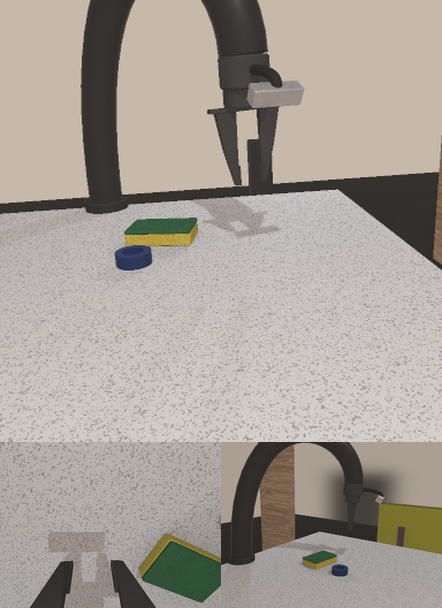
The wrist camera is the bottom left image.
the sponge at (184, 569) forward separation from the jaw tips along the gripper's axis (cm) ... 6.5
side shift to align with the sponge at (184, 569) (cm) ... right by 12.2
